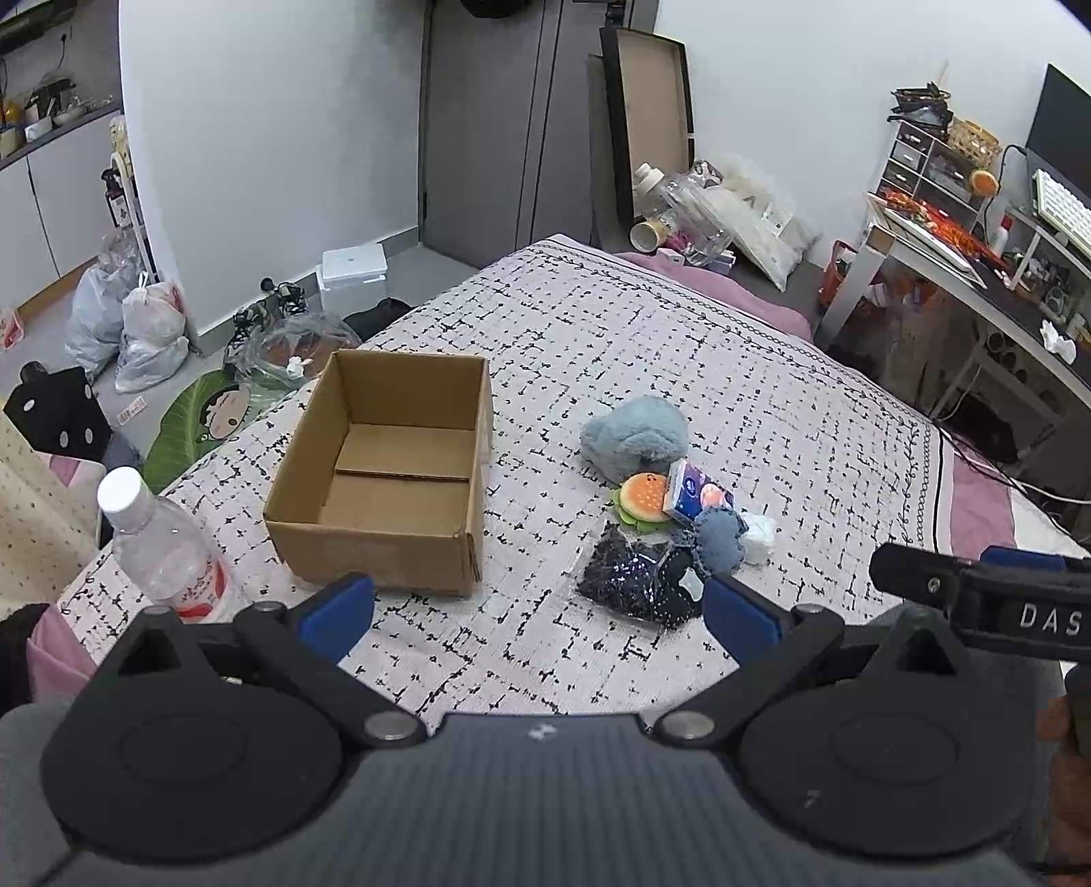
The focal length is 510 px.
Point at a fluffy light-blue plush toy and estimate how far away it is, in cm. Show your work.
Position in the image: (646, 432)
Endpoints: (582, 450), (687, 428)
Size in the image = sqrt((687 - 582)^2 + (450 - 428)^2) = 107 px
Physical size ≈ 9.9 cm
Distance from the camera = focal length * physical size / size in the image = 510 * 9.9 / 107 = 47.2 cm
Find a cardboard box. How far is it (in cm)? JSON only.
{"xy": [376, 490], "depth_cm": 45.2}
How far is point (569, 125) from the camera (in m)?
1.162
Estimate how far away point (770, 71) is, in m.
0.790
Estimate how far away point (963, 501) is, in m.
0.516
